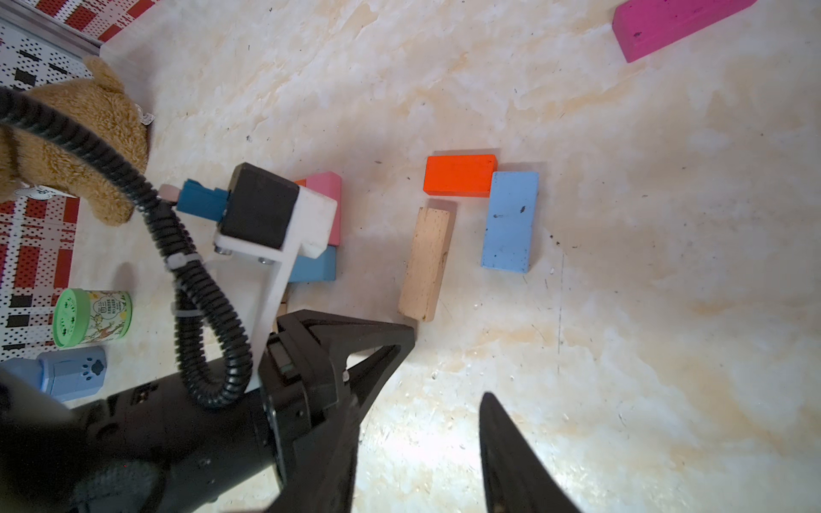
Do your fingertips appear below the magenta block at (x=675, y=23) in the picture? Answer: yes
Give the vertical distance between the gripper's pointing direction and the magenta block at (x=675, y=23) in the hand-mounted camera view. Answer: up 123mm
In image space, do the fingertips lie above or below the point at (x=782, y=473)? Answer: above
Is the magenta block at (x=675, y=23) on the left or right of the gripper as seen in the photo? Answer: right
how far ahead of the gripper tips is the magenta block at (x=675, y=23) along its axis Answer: 135mm
